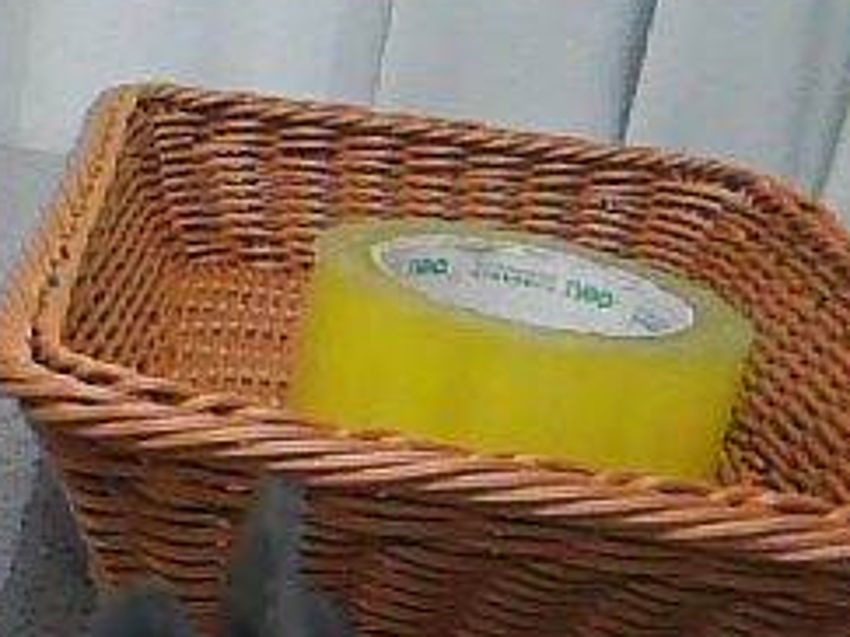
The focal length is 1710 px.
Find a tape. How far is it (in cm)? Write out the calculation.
Location: (477, 337)
Edge pixels: (304, 306), (738, 381)
Span in pixels = sqrt((738 - 304)^2 + (381 - 306)^2) = 440 px
Real span: about 10.4 cm
Depth = focal length * real span / span in pixels = 1710 * 10.4 / 440 = 40.4 cm
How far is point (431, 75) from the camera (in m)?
0.77
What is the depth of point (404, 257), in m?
0.44
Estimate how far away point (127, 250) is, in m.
0.50
